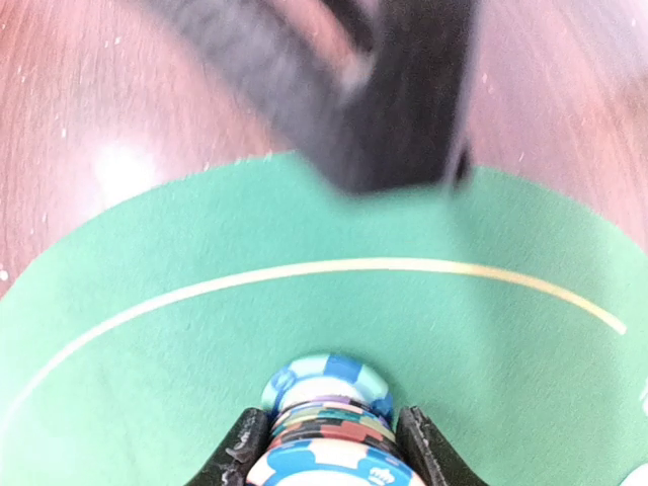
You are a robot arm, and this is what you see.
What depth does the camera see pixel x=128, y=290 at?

From the viewpoint of this photo, pixel x=128, y=290 is 0.100 metres away.

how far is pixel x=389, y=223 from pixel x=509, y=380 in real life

Pixel x=389, y=223 lies at a distance from pixel x=509, y=380 of about 0.070 metres.

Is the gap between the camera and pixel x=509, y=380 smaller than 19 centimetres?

Yes.

